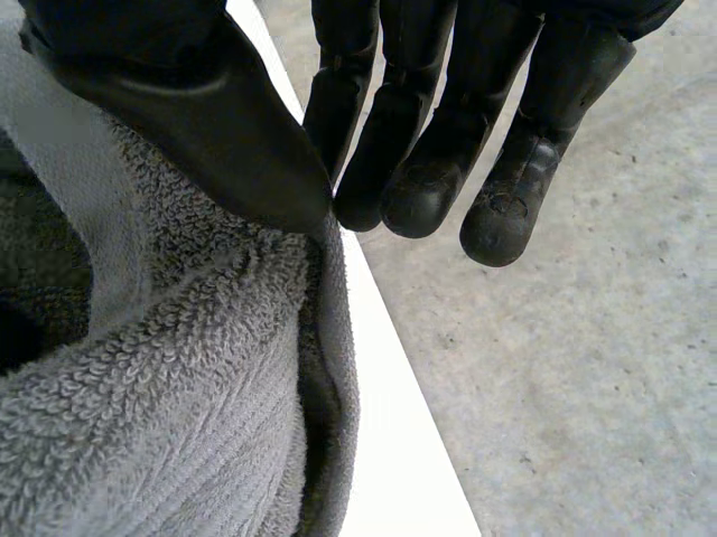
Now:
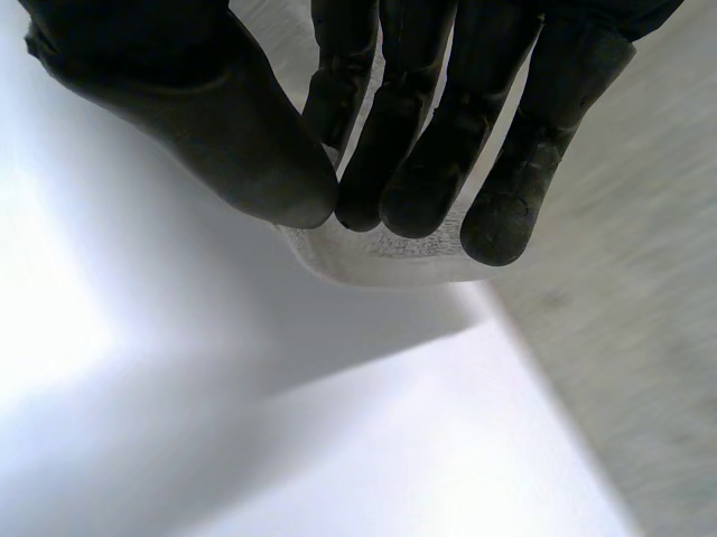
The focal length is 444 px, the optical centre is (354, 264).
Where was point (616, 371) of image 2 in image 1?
[487, 405]
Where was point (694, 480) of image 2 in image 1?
[527, 492]
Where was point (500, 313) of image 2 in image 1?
[402, 345]
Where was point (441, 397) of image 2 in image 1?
[372, 419]
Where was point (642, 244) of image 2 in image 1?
[521, 307]
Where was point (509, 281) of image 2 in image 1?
[413, 319]
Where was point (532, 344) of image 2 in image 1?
[424, 375]
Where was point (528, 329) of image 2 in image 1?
[423, 362]
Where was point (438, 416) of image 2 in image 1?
[370, 435]
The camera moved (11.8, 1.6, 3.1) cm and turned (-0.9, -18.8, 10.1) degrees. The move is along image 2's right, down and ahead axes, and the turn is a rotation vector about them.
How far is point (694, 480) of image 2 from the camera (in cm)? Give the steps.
In image 1: (527, 492)
Lens distortion: small
With the camera's turn undone = (527, 492) rotated by (0.9, 18.8, -10.1) degrees = (775, 480)
Shift in x = 775 - 694 = 81 px
Pixels from centre = 775 - 354 = 421 px
Depth = (focal length * move right - pixels from centre * move ahead) / shift = (444 * 11.8 - 421 * 3.1) / 81 = (5239.2 - 1305.1) / 81 = 3934.1 / 81 = 48.6 cm
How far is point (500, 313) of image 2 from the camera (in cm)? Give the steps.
In image 1: (402, 345)
Lens distortion: small
With the camera's turn undone = (402, 345) rotated by (0.9, 18.8, -10.1) degrees = (575, 321)
Shift in x = 575 - 500 = 75 px
Pixels from centre = 575 - 354 = 221 px
Depth = (focal length * move right - pixels from centre * move ahead) / shift = (444 * 11.8 - 221 * 3.1) / 75 = (5239.2 - 685.1) / 75 = 4554.1 / 75 = 60.7 cm
